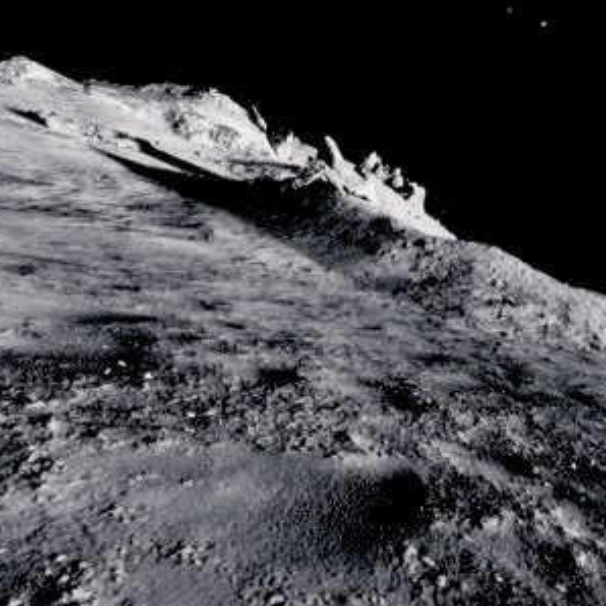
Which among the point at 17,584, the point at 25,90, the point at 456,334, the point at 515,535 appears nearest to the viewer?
the point at 17,584

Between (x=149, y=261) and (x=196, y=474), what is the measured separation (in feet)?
34.4

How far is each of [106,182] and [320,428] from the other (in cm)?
2803

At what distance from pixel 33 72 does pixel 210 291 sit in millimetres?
43212

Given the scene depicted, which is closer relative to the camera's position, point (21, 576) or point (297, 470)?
point (21, 576)

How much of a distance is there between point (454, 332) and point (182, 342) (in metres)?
8.91

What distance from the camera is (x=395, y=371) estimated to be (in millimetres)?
6679

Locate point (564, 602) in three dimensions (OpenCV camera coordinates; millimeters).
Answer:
(950, 1091, 2204)

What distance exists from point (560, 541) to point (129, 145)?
130ft

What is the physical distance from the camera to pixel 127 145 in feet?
130

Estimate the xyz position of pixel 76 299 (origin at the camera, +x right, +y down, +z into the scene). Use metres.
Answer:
(-2.21, 0.00, 6.80)

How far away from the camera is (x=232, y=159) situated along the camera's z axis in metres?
49.2

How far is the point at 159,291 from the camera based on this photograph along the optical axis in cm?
916

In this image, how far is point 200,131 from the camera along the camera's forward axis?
166ft

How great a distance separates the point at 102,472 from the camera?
2776 millimetres

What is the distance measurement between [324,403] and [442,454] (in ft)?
3.32

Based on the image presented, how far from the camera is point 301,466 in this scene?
318 cm

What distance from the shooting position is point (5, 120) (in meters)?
34.4

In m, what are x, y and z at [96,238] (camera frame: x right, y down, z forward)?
(-4.38, -1.33, 14.86)

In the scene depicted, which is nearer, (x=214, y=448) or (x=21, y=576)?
(x=21, y=576)

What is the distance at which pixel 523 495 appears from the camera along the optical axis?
11.0 ft

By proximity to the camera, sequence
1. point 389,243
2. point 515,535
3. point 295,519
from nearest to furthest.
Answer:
point 295,519, point 515,535, point 389,243

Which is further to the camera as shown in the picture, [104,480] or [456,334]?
[456,334]
